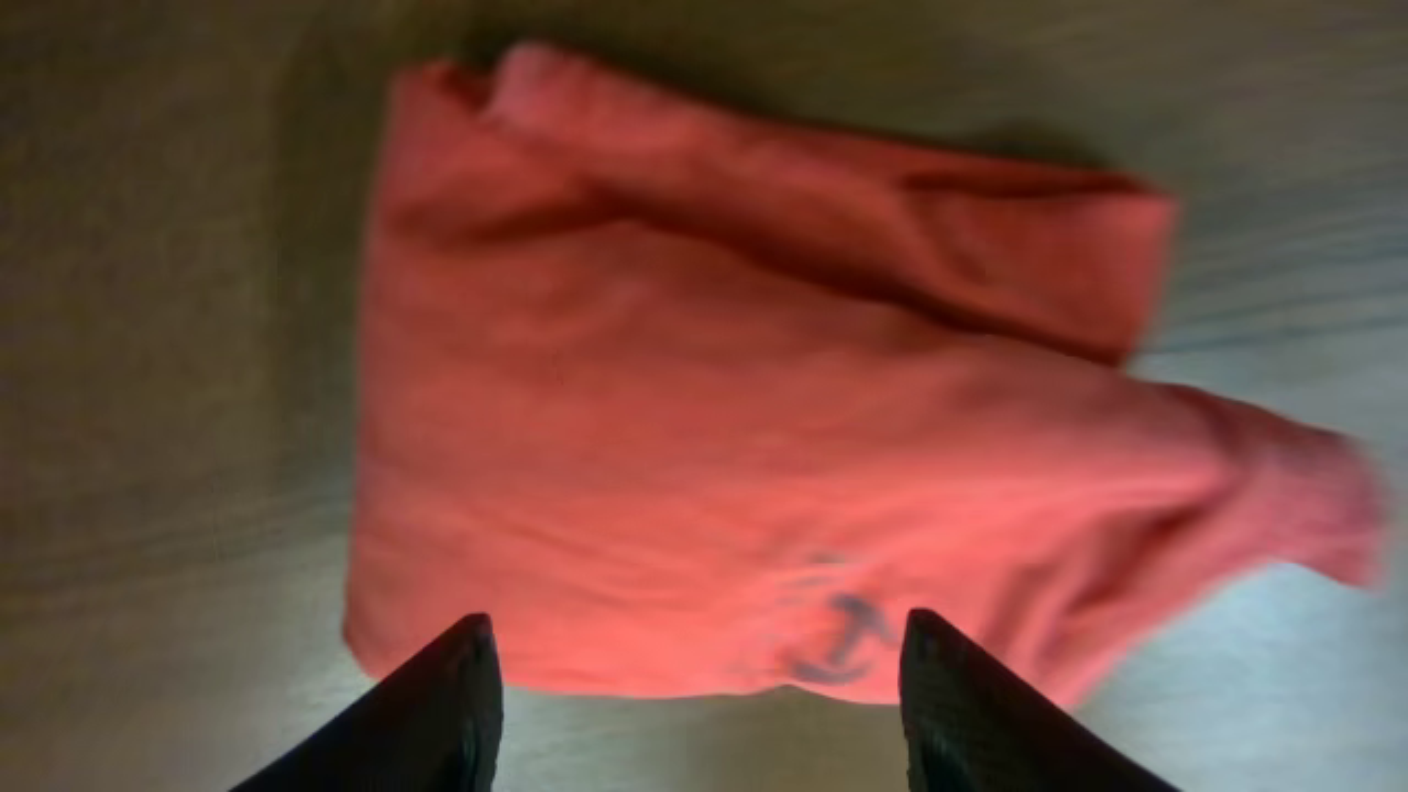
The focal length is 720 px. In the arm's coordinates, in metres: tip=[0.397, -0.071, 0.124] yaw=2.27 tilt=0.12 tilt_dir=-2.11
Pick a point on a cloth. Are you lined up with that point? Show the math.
Cloth: pixel (760, 419)
Spot straight below the gripper: (718, 387)
Error right in the picture ~ 0.012 m
Error up in the picture ~ -0.009 m
Picture right, in the arm's axes = (cos(yaw), sin(yaw)) = (cos(2.27), sin(2.27)) = (-0.644, 0.765)
Picture up, in the arm's axes = (-sin(yaw), cos(yaw)) = (-0.765, -0.644)
Move = error right * picture right + error up * picture up = 0.012 * (-0.644, 0.765) + (-0.009) * (-0.765, -0.644) = (-0.001, 0.015) m
Target = tip + move = (0.397, -0.071) + (-0.001, 0.015) = (0.396, -0.056) m
Length of the move = sqrt((-0.001)**2 + 0.015**2) = 0.015 m
Lined up (within 0.02 m)? 0.015 < 0.02, so yes
